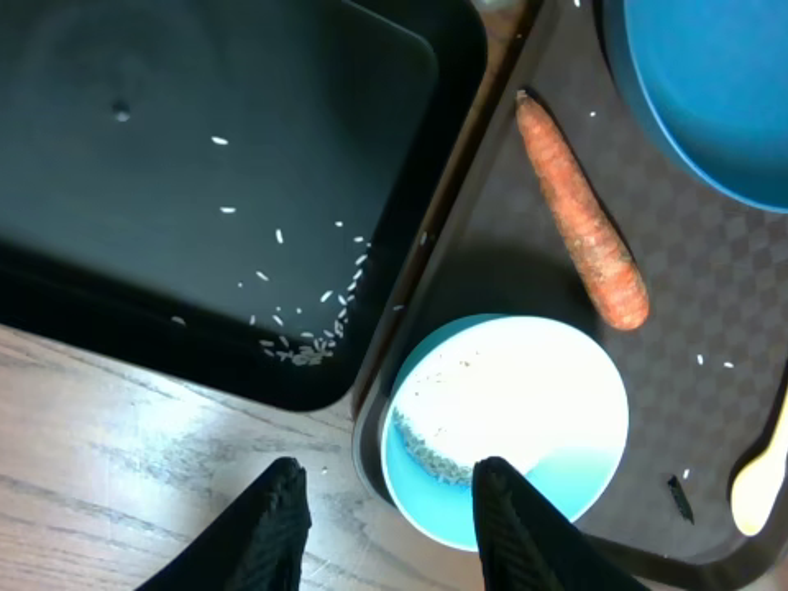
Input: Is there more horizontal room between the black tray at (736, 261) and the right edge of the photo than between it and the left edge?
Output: No
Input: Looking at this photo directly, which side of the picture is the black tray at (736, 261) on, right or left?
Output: Right
